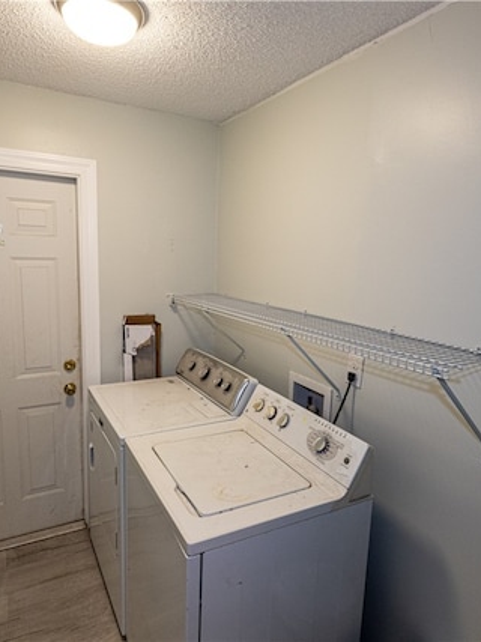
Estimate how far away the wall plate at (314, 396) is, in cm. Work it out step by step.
Opposite edges: (289, 372), (330, 420)
True size: about 28.1 cm
Apparent size = sqrt((330 - 289)^2 + (420 - 372)^2) = 63 px
Focal length: about 400 px
Depth = focal length * true size / apparent size = 400 * 28.1 / 63 = 178.4 cm
